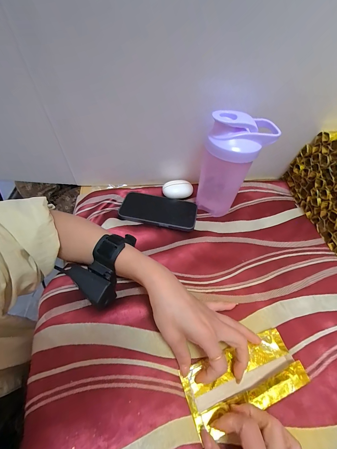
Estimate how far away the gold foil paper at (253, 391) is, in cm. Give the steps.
Edges: (196, 430), (300, 362)
Physical span across the line of sight ≈ 14.8 cm
Span in pixels = sqrt((300 - 196)^2 + (430 - 362)^2) = 124 px
Focal length ≈ 200 px
Depth = focal length * physical span / span in pixels = 200 * 14.8 / 124 = 23.9 cm
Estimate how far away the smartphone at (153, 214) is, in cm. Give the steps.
Edges: (121, 204), (196, 218)
Physical span across the line of sight ≈ 15.0 cm
Span in pixels = sqrt((196 - 121)^2 + (218 - 204)^2) = 76 px
Depth = focal length * physical span / span in pixels = 200 * 15.0 / 76 = 39.5 cm
